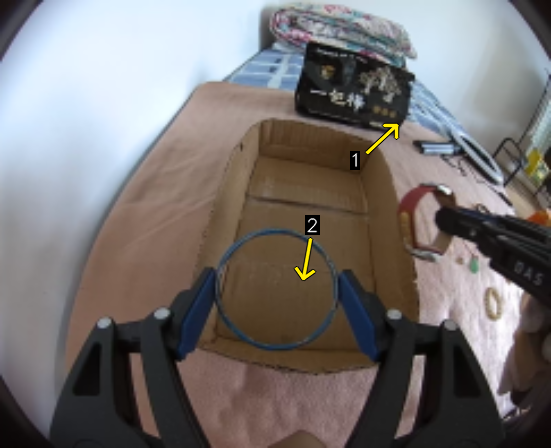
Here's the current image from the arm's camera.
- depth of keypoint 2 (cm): 20.1
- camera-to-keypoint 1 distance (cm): 37.4
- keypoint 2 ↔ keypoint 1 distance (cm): 38.7
